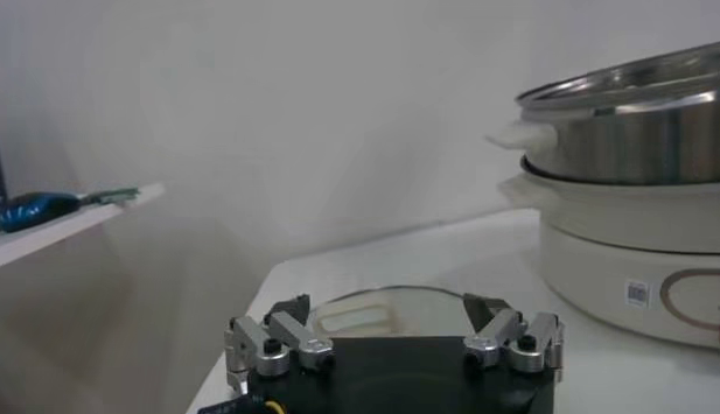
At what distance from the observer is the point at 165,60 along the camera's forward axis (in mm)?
678

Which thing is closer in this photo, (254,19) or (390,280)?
(390,280)

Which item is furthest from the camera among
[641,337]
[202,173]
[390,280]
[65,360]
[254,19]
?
[65,360]

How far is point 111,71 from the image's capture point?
27.18 inches

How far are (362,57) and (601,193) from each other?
468 millimetres

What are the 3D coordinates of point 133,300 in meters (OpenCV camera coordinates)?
(-0.478, 0.197, 0.810)

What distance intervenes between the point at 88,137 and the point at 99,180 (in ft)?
0.271

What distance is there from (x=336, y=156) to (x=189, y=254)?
0.361 metres

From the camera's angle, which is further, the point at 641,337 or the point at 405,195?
the point at 405,195

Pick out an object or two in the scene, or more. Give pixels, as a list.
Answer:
- cover [388,304]

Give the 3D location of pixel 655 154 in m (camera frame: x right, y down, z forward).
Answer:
(0.211, -0.038, 0.268)

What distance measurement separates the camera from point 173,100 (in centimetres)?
69.7

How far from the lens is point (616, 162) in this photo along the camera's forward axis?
28.9 cm

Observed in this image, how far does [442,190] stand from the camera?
0.712 meters

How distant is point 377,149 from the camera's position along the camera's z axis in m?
0.698

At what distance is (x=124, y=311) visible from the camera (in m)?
0.819

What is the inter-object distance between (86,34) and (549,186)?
2.560 feet

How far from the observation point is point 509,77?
25.65 inches
